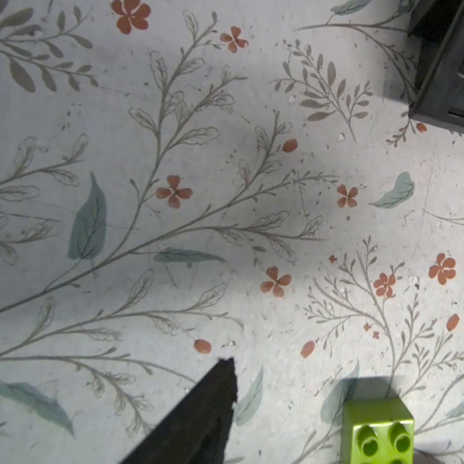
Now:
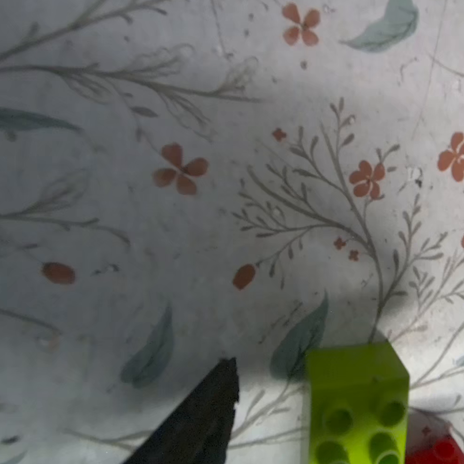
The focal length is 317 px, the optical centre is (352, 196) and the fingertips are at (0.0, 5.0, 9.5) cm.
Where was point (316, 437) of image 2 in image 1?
[354, 462]
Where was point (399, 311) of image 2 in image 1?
[406, 375]
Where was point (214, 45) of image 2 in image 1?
[299, 210]
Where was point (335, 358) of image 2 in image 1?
[364, 406]
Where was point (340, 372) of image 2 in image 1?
[368, 416]
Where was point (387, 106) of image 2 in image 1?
[396, 239]
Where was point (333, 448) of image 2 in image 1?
out of view
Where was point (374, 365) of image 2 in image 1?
[390, 412]
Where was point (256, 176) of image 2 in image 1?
[318, 284]
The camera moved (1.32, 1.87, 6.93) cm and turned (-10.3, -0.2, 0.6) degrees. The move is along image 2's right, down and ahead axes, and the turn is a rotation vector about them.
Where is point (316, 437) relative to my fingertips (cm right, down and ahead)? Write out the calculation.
In image 1: (354, 462)
Lens distortion: small, but non-square pixels can throw off triangulation
Estimated depth: about 9.3 cm
Right of the camera: about -1.1 cm
Down from the camera: about 6.6 cm
From the fingertips = (right, down, depth) - fingertips = (-1.1, 6.6, 9.3) - (0.0, 5.0, 9.5) = (-1.1, 1.6, -0.2) cm
Would the fingertips close on that exact spot? maybe
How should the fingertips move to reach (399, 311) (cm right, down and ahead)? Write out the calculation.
In image 1: (406, 375)
Lens distortion: small
Without the rotation = (406, 375) rotated by (10.3, 0.2, -0.6) degrees = (404, 306)
Disparity in x = 404 - 399 = 5 px, too small to triangulate
Estimated depth: about 11.8 cm
Right of the camera: about 1.7 cm
Down from the camera: about 4.0 cm
From the fingertips = (right, down, depth) - fingertips = (1.7, 4.0, 11.8) - (0.0, 5.0, 9.5) = (1.7, -1.0, 2.3) cm
Would the fingertips close on that exact spot? no
